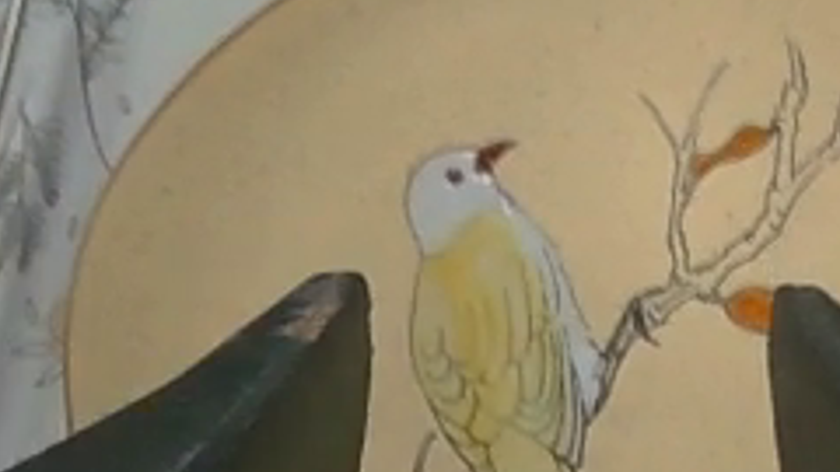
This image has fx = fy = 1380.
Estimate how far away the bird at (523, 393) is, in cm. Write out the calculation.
Actual size: about 3.7 cm
Endpoints: (431, 412), (600, 379)
Size in the image = sqrt((600 - 431)^2 + (412 - 379)^2) = 172 px
Depth = focal length * actual size / size in the image = 1380 * 3.7 / 172 = 29.7 cm
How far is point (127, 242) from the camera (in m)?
0.291
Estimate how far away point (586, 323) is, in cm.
28.9
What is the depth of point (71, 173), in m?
0.304
